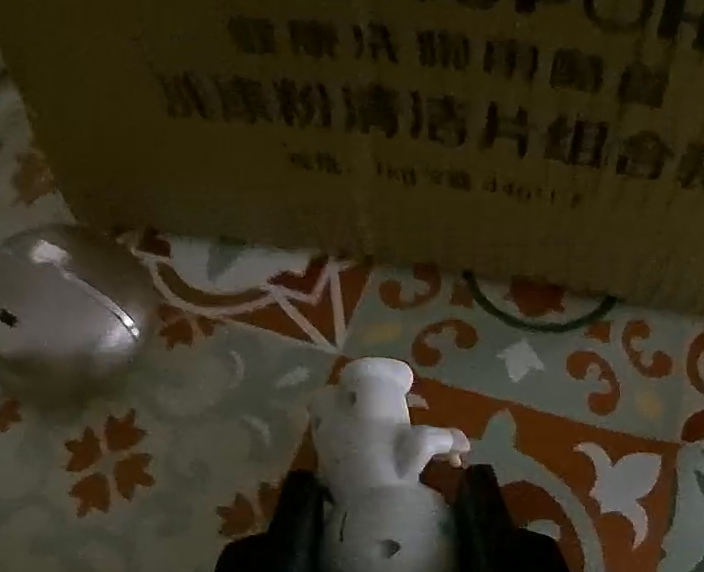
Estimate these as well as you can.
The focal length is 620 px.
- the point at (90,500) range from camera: 14 cm
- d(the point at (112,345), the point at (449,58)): 10 cm
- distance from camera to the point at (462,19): 11 cm
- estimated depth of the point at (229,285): 18 cm
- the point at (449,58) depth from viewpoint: 12 cm
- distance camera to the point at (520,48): 11 cm
